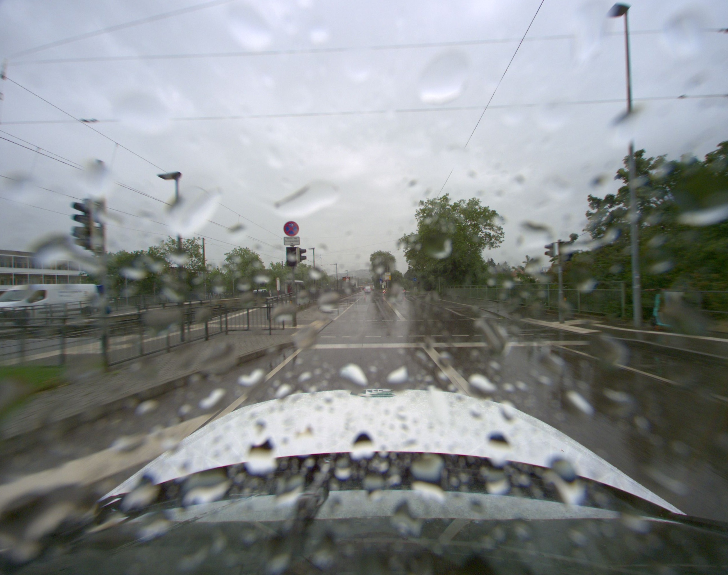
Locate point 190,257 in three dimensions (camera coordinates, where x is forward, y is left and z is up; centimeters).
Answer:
(4600, 3019, 478)

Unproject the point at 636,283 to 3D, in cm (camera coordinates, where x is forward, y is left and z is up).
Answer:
(877, -861, 8)

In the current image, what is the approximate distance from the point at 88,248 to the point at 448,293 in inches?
1364

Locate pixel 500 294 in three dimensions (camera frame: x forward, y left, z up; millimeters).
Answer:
(19701, -9520, -641)

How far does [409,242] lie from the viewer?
38.4 m

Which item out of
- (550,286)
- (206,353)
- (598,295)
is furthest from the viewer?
(550,286)

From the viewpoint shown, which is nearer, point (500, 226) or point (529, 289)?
point (529, 289)

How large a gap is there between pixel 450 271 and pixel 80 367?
37.6m

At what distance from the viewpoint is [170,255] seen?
43.2 meters

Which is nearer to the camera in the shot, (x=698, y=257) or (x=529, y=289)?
(x=698, y=257)

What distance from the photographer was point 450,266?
35.0 meters

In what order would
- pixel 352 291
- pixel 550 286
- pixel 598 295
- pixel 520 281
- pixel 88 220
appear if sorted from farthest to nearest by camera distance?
pixel 352 291
pixel 520 281
pixel 550 286
pixel 598 295
pixel 88 220

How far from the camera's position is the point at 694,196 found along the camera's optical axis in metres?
15.6

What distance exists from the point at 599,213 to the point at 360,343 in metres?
18.0

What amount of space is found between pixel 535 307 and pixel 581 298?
316 cm

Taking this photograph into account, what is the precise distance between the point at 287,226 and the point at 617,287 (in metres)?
12.7

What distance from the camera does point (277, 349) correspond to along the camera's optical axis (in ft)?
22.1

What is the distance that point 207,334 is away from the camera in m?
7.54

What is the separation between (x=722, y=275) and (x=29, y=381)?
673 inches

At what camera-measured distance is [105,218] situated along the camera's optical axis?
6.62 metres

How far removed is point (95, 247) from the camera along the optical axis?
6370 millimetres

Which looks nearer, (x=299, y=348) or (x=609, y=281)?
(x=299, y=348)

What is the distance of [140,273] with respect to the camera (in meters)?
34.9
